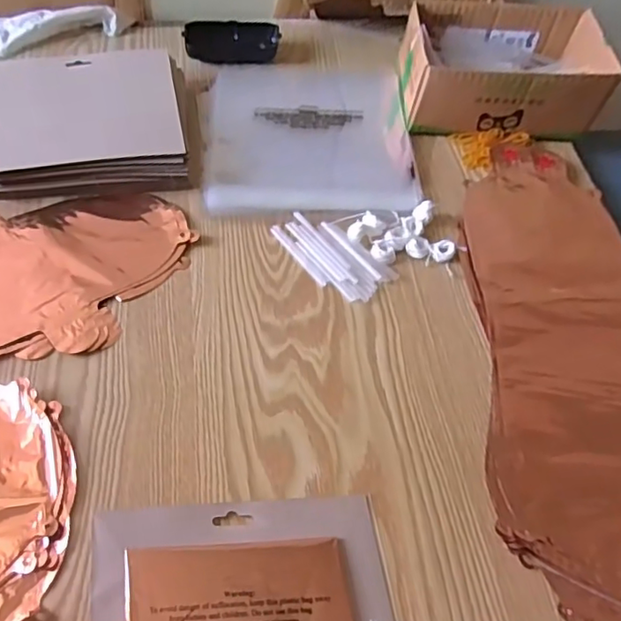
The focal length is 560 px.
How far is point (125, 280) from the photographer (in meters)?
0.49

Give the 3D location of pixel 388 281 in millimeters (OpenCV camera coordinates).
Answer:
(63, -22, 534)

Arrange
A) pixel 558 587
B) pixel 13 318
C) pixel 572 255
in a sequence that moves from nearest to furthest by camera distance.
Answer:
pixel 558 587
pixel 13 318
pixel 572 255

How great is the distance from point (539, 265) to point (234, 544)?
0.37 meters

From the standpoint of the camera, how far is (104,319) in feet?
1.51

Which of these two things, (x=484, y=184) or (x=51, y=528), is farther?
(x=484, y=184)

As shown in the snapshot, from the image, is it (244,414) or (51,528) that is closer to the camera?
(51,528)

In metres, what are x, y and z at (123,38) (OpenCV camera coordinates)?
(-0.239, -0.337, 0.711)

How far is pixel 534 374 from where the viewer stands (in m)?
0.49

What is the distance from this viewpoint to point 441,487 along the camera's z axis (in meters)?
0.42

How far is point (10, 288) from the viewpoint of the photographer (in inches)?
18.24

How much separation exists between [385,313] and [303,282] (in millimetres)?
76

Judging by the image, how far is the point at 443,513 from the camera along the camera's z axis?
0.41 m

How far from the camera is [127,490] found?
14.91 inches

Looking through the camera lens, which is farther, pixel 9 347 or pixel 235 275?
pixel 235 275

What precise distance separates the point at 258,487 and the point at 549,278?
0.32m

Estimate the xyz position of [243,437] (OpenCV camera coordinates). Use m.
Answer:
(-0.054, 0.098, 0.420)

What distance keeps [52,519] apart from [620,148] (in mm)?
690

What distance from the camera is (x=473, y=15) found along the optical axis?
0.70 meters

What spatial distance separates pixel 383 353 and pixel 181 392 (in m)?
0.17

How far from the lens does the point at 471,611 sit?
1.233 ft

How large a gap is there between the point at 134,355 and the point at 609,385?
1.234 ft

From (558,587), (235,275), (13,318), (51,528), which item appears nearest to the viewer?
(51,528)
